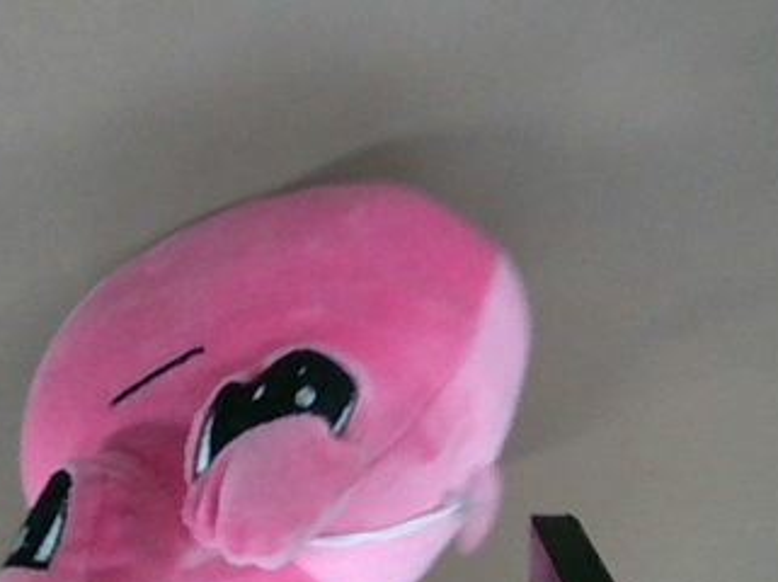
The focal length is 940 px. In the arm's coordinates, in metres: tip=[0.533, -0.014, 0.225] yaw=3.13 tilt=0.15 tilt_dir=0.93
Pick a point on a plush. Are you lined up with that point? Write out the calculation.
Plush: at (270, 413)
Spot straight below the gripper: (294, 368)
Gap right in the picture ≈ -0.005 m
Gap up in the picture ≈ -0.006 m
Picture right, in the arm's axes = (cos(yaw), sin(yaw)) = (cos(3.13), sin(3.13)) = (-1.000, 0.012)
Picture up, in the arm's axes = (-sin(yaw), cos(yaw)) = (-0.012, -1.000)
Move = gap right * picture right + gap up * picture up = -0.005 * (-1.000, 0.012) + (-0.006) * (-0.012, -1.000) = (0.005, 0.006) m
New position = tip + move = (0.533, -0.014) + (0.005, 0.006) = (0.538, -0.008) m
Distance to move = sqrt(0.005^2 + 0.006^2) = 0.008 m
Lined up (within 0.02 m)? 0.008 < 0.02, so yes
